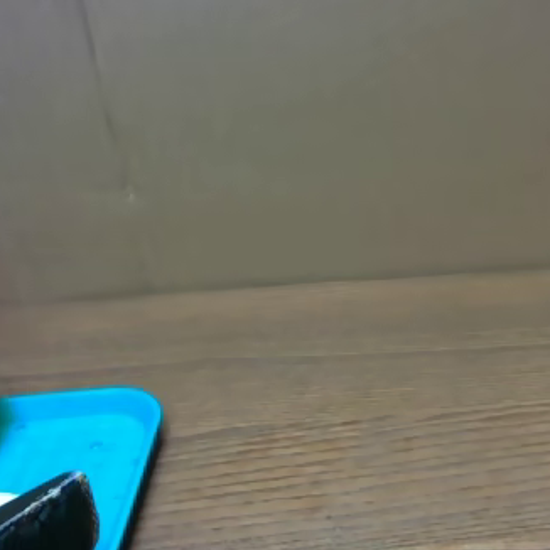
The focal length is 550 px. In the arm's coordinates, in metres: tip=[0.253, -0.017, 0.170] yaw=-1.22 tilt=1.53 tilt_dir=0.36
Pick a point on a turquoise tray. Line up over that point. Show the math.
Turquoise tray: at (86, 431)
Where the gripper would land: below the picture
Gap right in the picture ≈ -0.209 m
Gap up in the picture ≈ 0.245 m
Picture right, in the arm's axes = (cos(yaw), sin(yaw)) = (cos(-1.22), sin(-1.22)) = (0.344, -0.939)
Picture up, in the arm's axes = (-sin(yaw), cos(yaw)) = (0.939, 0.344)
Move = gap right × picture right + gap up × picture up = -0.209 × (0.344, -0.939) + 0.245 × (0.939, 0.344) = (0.158, 0.281) m
New position = tip + move = (0.253, -0.017) + (0.158, 0.281) = (0.411, 0.264) m
Distance to move = √(0.158² + 0.281²) = 0.322 m
Already lined up (within 0.02 m)? 0.322 ≥ 0.02, so no
